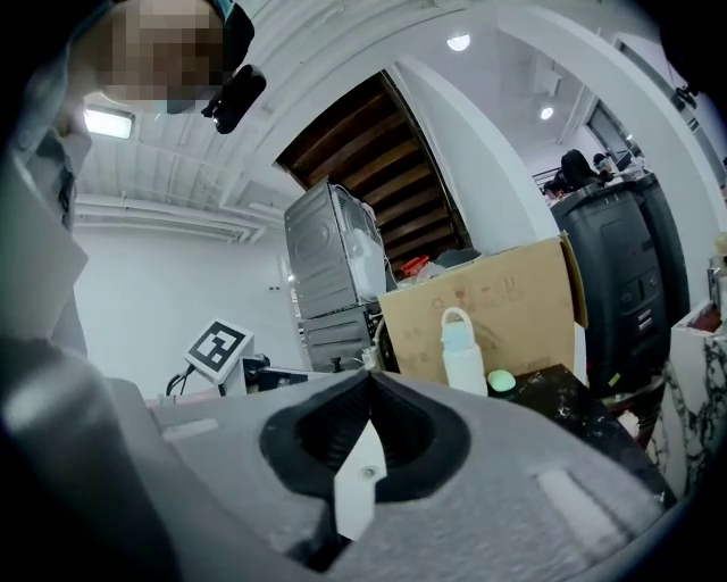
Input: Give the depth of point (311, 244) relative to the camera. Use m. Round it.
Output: 1.08
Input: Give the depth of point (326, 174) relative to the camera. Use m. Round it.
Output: 1.62
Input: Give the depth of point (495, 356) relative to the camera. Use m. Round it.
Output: 0.37
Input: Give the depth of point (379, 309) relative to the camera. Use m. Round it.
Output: 0.98
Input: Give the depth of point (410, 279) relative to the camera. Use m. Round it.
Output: 0.74
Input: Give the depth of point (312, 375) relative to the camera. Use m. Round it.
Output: 0.18
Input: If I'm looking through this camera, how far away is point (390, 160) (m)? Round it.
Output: 1.47
